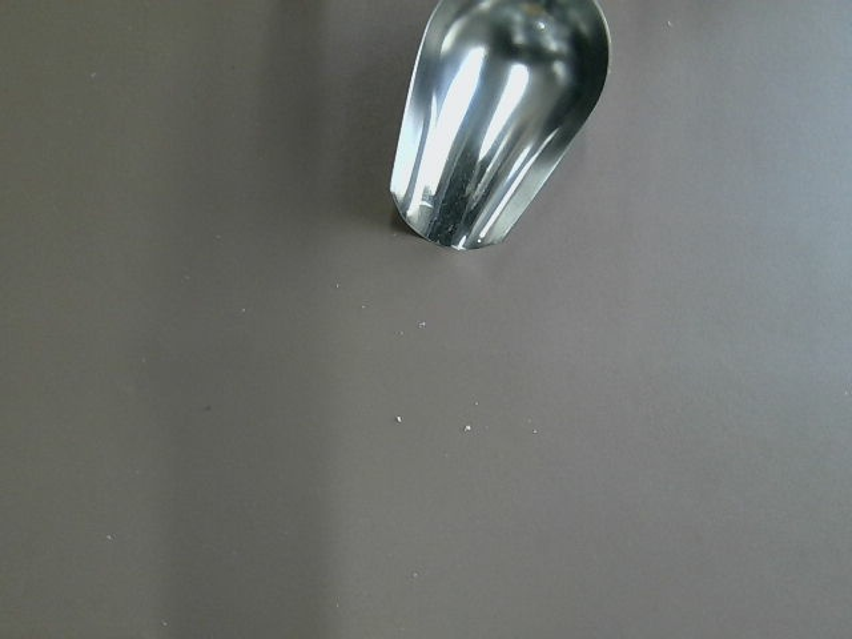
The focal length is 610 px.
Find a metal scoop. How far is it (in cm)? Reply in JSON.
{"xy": [510, 72], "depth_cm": 33.7}
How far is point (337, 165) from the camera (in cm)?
36.2
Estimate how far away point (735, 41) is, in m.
0.378
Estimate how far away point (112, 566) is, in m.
0.346
